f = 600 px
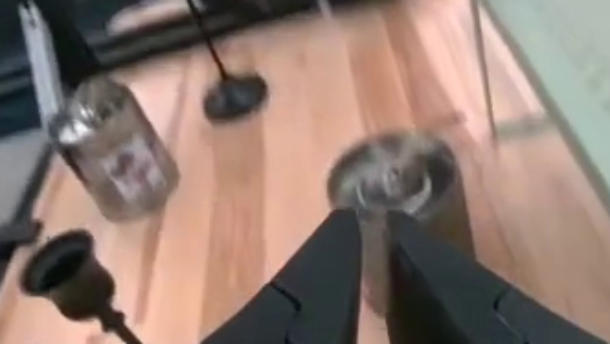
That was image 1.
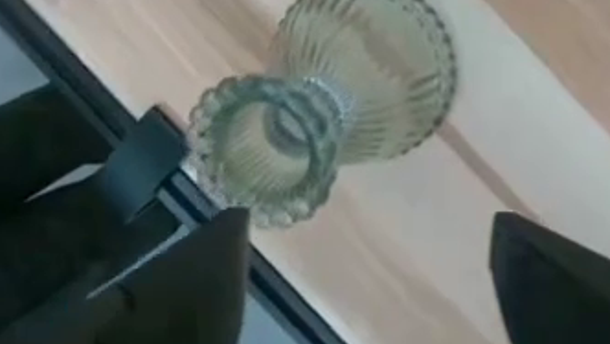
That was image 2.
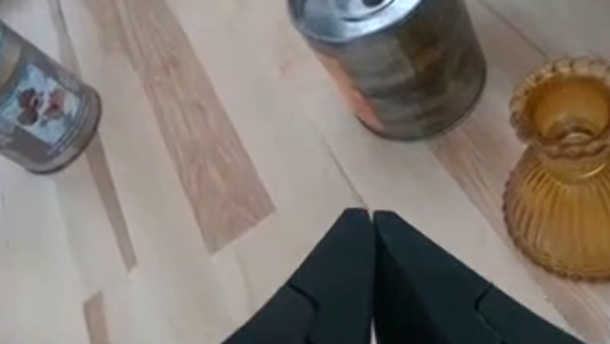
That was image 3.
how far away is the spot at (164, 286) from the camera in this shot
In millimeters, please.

346 mm

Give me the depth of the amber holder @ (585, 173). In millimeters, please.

208 mm

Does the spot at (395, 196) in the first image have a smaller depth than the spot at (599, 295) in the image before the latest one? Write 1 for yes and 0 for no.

0

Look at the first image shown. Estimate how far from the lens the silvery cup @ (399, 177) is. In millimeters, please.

330 mm

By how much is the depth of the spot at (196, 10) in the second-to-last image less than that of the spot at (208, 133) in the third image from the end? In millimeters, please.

347 mm

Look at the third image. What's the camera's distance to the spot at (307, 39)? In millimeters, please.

264 mm

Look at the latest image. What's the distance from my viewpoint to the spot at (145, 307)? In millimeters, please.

345 mm

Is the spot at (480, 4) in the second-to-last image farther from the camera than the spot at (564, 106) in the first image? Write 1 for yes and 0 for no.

0

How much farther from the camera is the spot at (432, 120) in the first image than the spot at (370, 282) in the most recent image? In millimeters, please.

413 mm

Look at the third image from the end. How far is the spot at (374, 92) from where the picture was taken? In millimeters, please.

542 mm

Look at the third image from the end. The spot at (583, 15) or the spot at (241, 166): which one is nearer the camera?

the spot at (583, 15)

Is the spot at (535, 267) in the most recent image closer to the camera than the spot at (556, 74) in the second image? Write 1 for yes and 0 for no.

0

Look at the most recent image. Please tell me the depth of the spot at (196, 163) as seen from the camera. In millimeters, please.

377 mm

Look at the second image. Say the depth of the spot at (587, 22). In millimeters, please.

181 mm

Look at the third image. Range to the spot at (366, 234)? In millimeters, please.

92 mm

